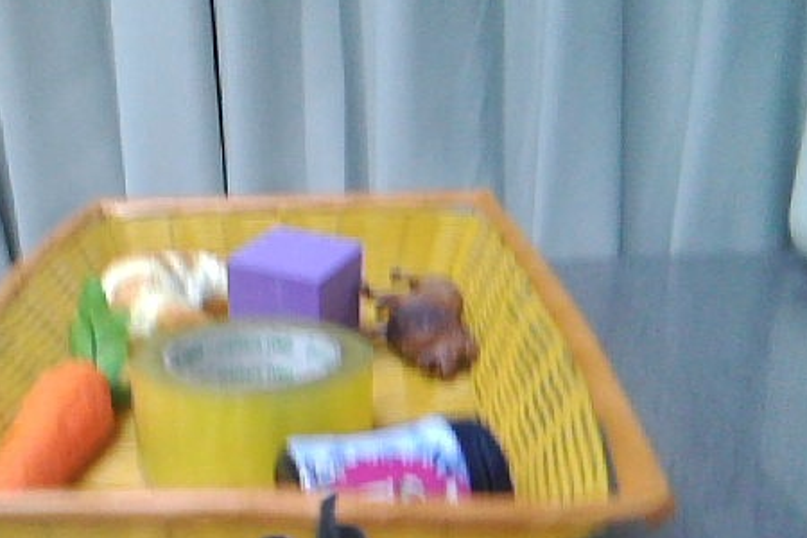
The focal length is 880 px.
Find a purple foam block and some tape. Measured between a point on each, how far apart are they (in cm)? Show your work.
Purple foam block: at (291, 273), depth ≈ 48.6 cm
Tape: at (223, 390), depth ≈ 36.1 cm
Gap across the image ≈ 6.6 cm
Depth gap = 48.6 − 36.1 = 12.5 cm
Total distance = √(gap across the image² + depth gap²) = √(6.6² + 12.5²) = 14.1 cm
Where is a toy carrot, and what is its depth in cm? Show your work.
Location: (60, 429)
Edges: (17, 414), (95, 454)
Apparent size = √((95 − 17)² + (454 − 414)²) = 88 px
True size ≈ 3.9 cm
Depth = focal length × true size / apparent size = 880 × 3.9 / 88 = 39.0 cm
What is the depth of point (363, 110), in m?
0.744
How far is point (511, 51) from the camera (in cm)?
71.8
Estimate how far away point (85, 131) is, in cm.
75.8
